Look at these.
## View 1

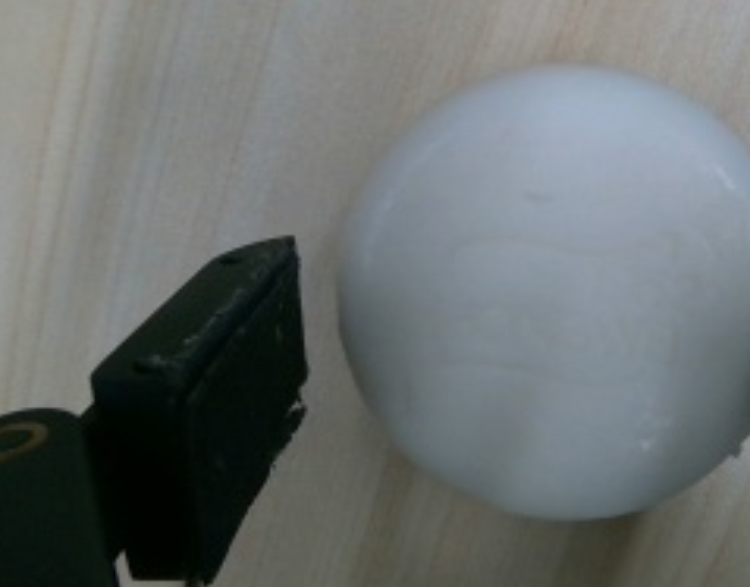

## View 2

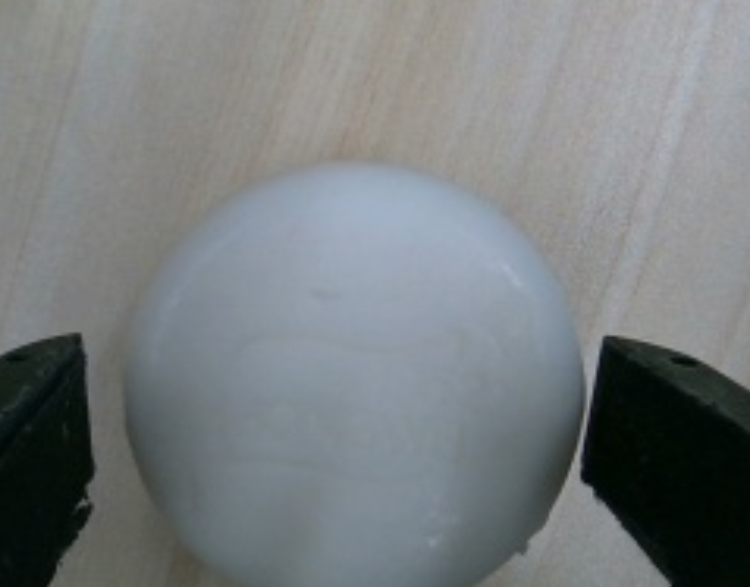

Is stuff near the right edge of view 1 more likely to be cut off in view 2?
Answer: no
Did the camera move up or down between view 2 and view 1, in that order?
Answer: down
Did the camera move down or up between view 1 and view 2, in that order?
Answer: up
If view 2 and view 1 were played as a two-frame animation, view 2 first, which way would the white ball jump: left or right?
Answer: right
